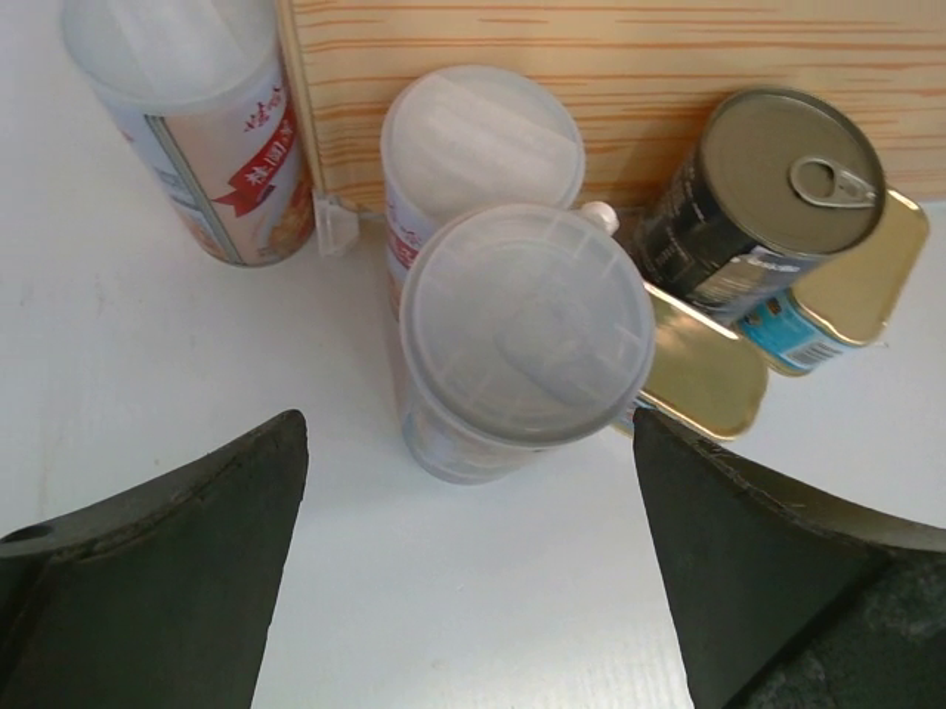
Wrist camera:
If a photographer sorted just the dark can at column 779, row 188 and the white-lidded can at column 526, row 313 into near and far layers, would the white-lidded can at column 526, row 313 go in the foreground or the background? Answer: the foreground
If an editor dragged the two together until they overlapped, respecting occlusion by depth, which of the dark can at column 779, row 188 or the white-lidded can at column 526, row 313 would get covered? Answer: the dark can
Which side, left or right, should the arm veer to deliberately nudge the dark can at column 779, row 188? Answer: right
If the dark can at column 779, row 188 were reflected across the gripper in the camera view, which side of the gripper would it end up on, left or right? Answer: left
